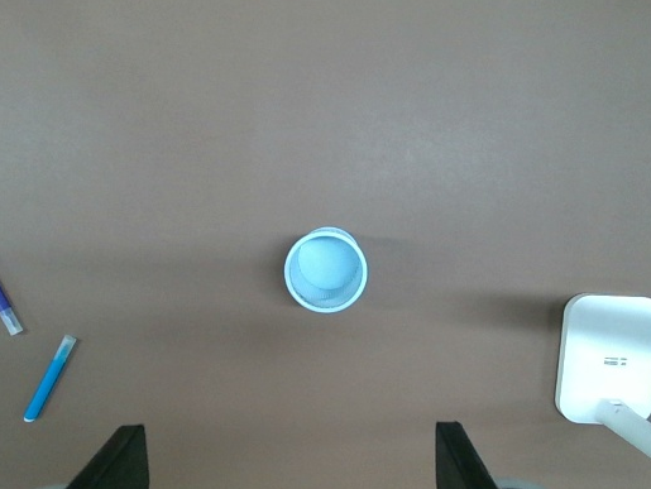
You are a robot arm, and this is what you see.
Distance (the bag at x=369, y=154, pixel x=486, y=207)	not in view
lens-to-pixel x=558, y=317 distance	62.1 centimetres
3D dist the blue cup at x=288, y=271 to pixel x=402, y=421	26.6 centimetres
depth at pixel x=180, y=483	66.2 centimetres
